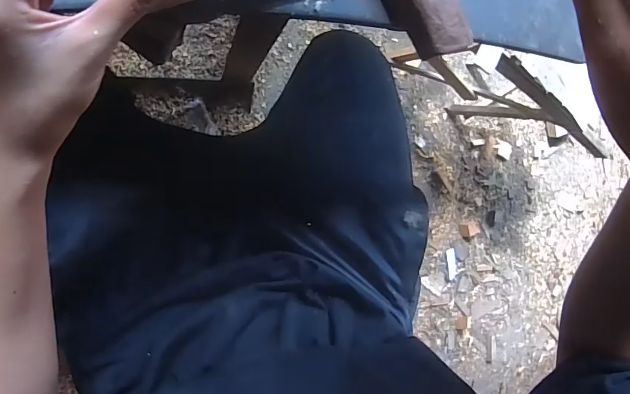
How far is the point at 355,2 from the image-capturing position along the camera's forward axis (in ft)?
0.933

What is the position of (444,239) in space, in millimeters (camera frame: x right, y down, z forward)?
(332, 109, 1147)

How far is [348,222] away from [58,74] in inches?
13.55

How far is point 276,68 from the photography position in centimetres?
96.8

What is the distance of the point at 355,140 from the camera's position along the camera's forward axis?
0.518 metres

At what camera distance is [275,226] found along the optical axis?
1.483 feet

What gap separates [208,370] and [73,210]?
193 millimetres

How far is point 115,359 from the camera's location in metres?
0.371

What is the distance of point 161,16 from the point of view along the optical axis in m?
0.527

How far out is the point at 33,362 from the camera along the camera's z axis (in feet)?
0.839

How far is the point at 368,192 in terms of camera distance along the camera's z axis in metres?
0.488

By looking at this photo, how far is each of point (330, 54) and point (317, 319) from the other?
0.333 m

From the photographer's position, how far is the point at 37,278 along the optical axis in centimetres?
24.7

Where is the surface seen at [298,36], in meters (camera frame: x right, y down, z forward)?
(-0.031, -0.352, 0.980)

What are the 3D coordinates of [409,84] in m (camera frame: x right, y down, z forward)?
(0.235, -0.271, 1.096)
